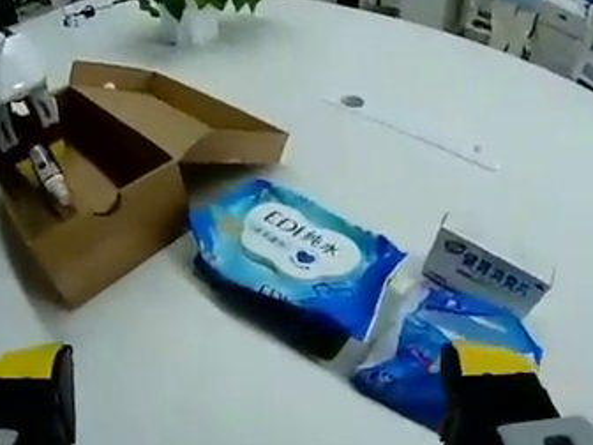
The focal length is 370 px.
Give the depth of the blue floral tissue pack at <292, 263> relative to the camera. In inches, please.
11.6 inches from the camera.
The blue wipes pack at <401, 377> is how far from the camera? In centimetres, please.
Looks like 22.3 centimetres.
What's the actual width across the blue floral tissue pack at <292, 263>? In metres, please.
Just about 0.116 metres.
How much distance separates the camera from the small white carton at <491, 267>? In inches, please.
10.5 inches, roughly.
